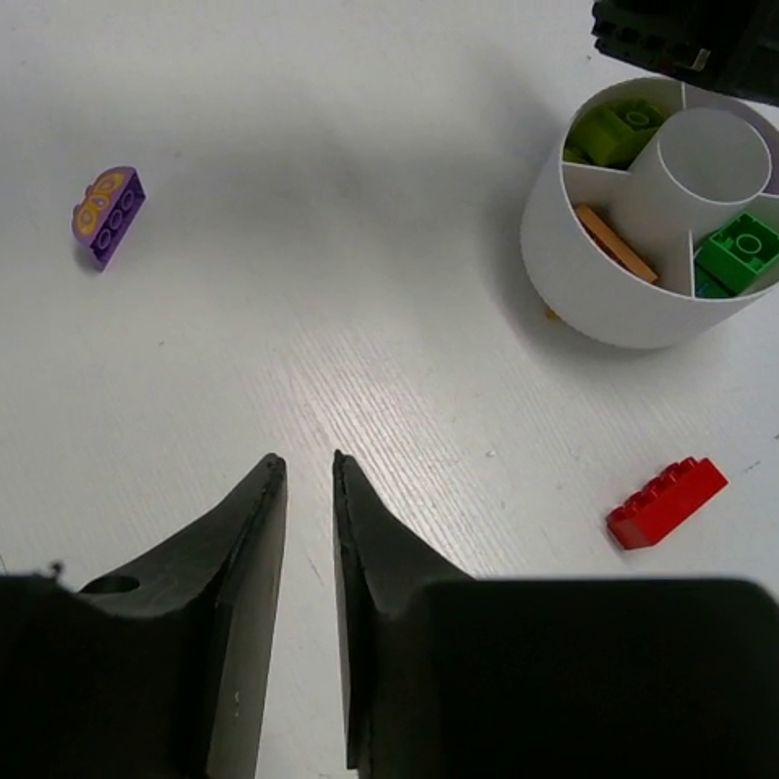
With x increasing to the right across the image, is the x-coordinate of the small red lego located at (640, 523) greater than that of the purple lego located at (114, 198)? yes
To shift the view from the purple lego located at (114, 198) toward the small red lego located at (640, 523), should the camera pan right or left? right
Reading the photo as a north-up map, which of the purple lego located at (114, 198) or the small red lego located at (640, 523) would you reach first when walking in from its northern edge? the purple lego
